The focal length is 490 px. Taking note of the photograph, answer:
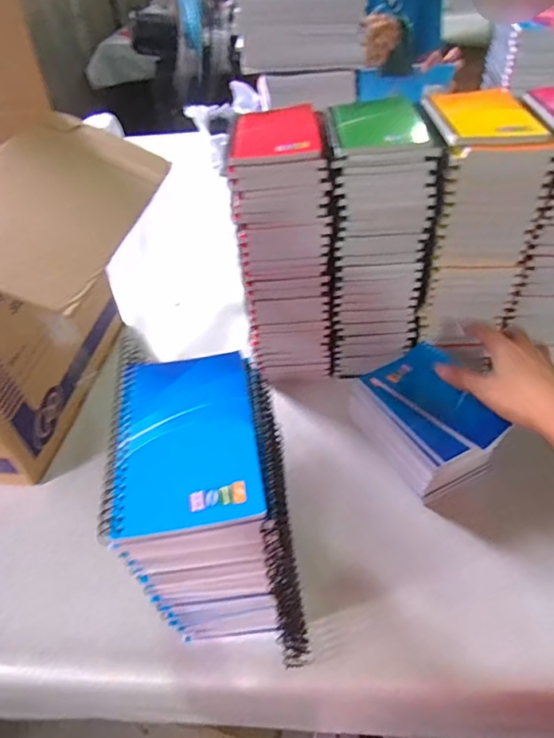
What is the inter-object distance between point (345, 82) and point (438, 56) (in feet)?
1.192

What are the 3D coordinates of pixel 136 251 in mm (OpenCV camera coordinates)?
(-250, -209, 880)

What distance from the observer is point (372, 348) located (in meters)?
0.585

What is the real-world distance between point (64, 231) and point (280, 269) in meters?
0.207

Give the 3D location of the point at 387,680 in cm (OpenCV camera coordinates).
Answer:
(8.6, 24.3, 38.6)

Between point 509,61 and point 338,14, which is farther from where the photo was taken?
point 509,61

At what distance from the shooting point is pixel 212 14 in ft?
4.667

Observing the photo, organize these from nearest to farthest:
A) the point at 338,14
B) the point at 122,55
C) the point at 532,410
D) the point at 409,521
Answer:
the point at 532,410, the point at 409,521, the point at 338,14, the point at 122,55

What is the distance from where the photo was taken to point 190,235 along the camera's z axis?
0.879 meters

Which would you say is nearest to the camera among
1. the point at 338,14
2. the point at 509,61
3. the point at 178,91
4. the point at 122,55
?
the point at 338,14

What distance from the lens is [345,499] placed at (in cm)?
49.4

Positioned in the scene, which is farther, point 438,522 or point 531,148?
point 438,522

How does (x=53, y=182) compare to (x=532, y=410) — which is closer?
(x=532, y=410)

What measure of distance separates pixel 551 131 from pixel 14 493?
2.059ft

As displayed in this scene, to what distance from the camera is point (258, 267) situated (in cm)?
51.3

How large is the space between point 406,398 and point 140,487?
0.992 feet

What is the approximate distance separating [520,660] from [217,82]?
164.1cm

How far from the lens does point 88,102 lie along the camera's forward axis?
2.128m

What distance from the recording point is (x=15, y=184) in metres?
0.439

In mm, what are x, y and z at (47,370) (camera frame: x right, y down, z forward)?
(-250, 1, 539)

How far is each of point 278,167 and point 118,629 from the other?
422mm

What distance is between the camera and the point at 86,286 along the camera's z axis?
15.21 inches

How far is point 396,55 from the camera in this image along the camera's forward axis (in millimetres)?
995
